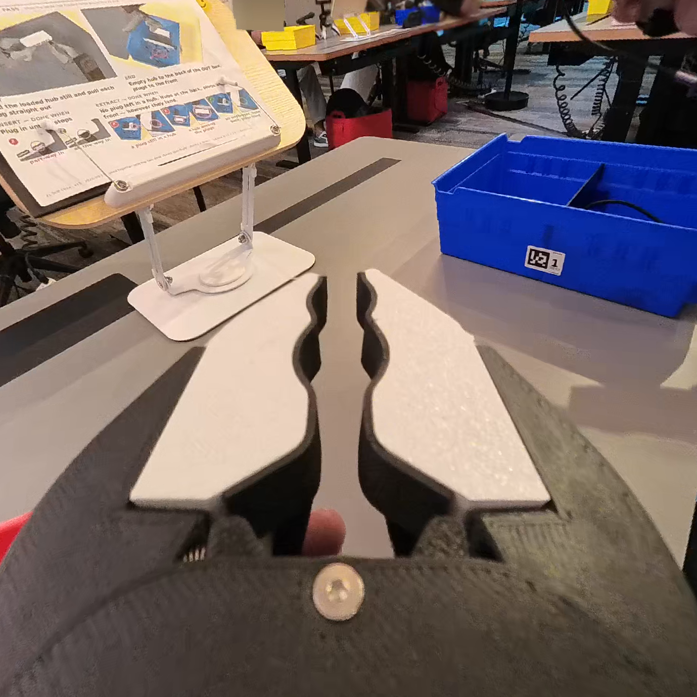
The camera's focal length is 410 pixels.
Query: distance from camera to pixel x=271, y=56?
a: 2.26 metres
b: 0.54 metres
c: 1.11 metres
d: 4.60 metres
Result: a
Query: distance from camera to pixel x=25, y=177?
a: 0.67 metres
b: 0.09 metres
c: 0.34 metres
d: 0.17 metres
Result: c
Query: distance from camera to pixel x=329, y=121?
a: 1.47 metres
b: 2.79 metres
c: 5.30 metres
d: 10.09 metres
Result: b
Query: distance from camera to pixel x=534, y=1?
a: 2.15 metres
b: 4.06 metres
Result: b
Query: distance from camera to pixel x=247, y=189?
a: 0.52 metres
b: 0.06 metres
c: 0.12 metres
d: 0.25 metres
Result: a
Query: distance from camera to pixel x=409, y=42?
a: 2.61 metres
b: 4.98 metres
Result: a
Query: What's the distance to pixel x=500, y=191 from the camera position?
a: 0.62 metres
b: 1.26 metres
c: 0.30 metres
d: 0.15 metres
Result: a
